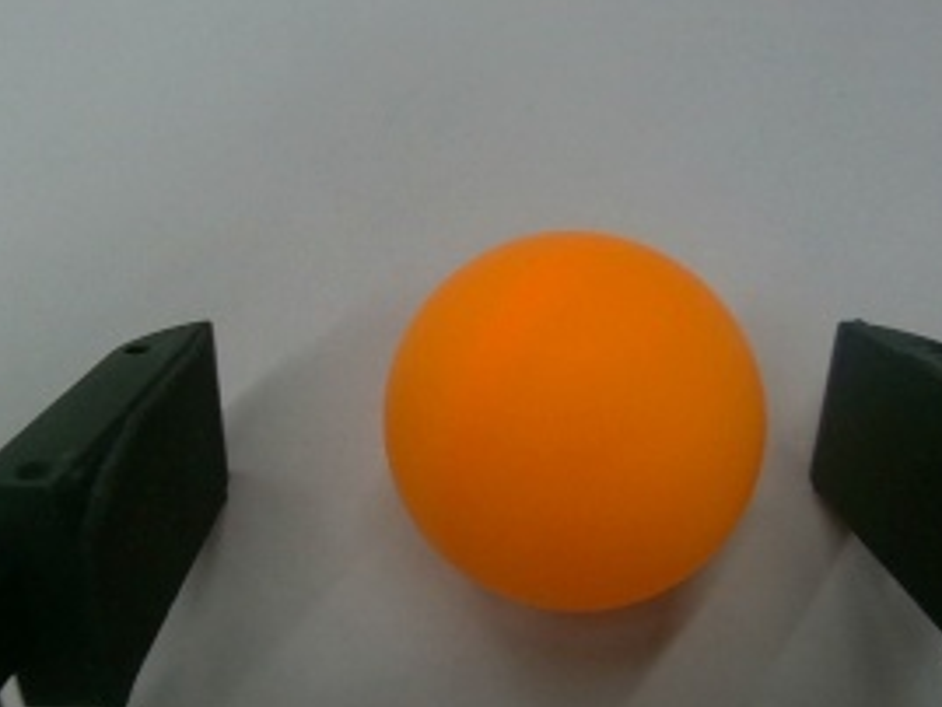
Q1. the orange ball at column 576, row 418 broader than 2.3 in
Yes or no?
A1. No.

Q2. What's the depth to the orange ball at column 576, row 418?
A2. 6.9 cm.

